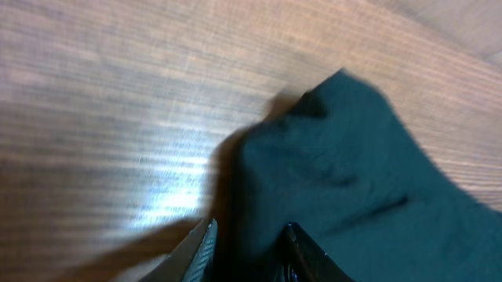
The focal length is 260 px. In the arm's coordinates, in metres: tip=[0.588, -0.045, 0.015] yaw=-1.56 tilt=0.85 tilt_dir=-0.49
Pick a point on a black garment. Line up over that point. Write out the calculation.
Black garment: pixel (335, 173)
Spot straight below the gripper: (241, 230)
Gap right in the picture ≈ 0.056 m
Gap up in the picture ≈ 0.027 m
Picture right, in the arm's axes = (cos(yaw), sin(yaw)) = (cos(-1.56), sin(-1.56)) = (0.011, -1.000)
Picture up, in the arm's axes = (-sin(yaw), cos(yaw)) = (1.000, 0.011)
Move = gap right × picture right + gap up × picture up = 0.056 × (0.011, -1.000) + 0.027 × (1.000, 0.011) = (0.028, -0.056) m
Target = tip + move = (0.588, -0.045) + (0.028, -0.056) = (0.616, -0.101) m
Distance to move = √(0.028² + (-0.056)²) = 0.063 m
Lined up before the move (within 0.02 m)? 0.063 ≥ 0.02, so no
